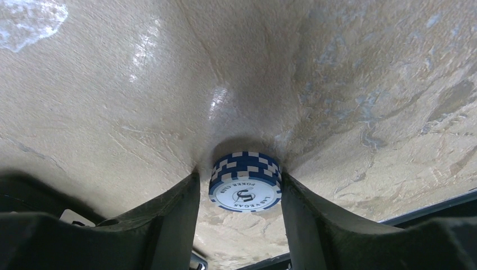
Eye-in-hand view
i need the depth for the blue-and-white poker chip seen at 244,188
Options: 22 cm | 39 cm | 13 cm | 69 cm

13 cm

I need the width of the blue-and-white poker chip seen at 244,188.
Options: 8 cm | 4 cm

4 cm

